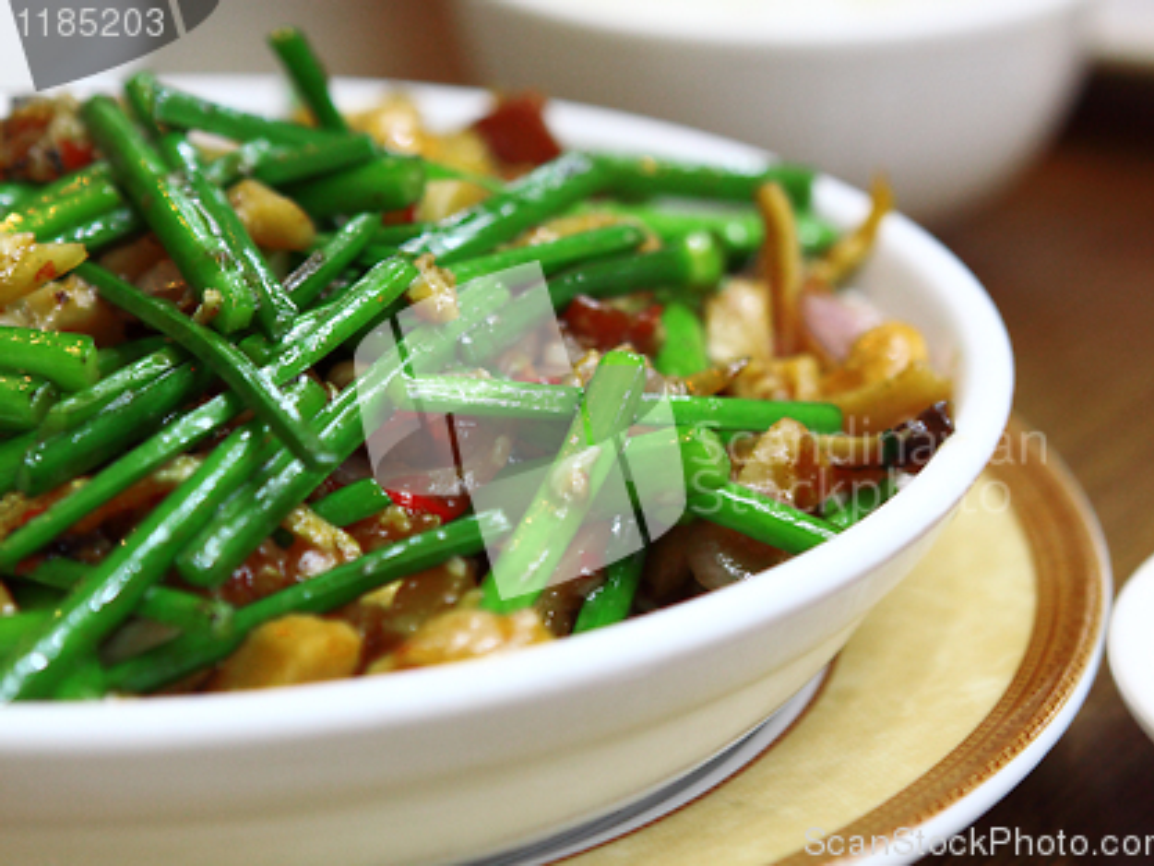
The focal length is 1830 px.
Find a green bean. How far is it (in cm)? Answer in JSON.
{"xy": [568, 399], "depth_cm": 23.6}
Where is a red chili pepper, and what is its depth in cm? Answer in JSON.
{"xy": [612, 325], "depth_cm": 26.0}
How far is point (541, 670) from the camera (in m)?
0.194
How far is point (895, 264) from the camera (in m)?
0.306
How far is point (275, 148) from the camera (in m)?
0.273
